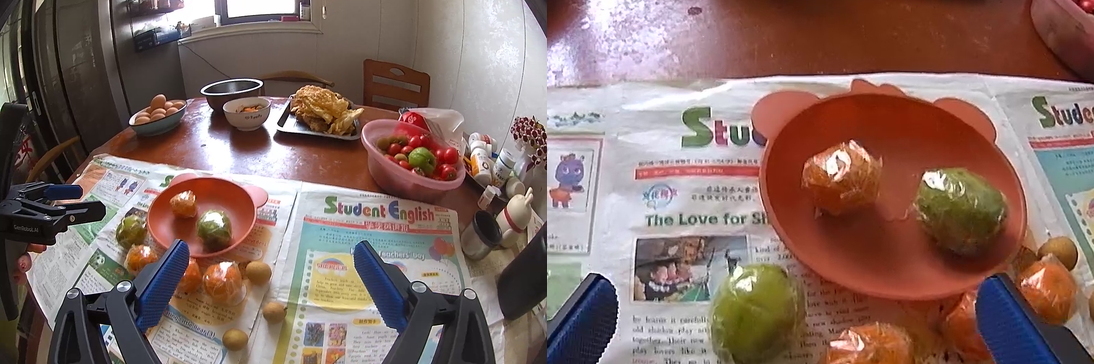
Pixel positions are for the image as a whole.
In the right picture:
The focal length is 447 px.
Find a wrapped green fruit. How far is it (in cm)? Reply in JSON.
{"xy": [961, 209], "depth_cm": 21.7}
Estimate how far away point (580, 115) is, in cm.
26.2
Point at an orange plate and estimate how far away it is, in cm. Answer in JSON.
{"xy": [853, 254], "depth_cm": 23.2}
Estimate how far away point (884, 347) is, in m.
0.17
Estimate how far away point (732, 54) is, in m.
0.32
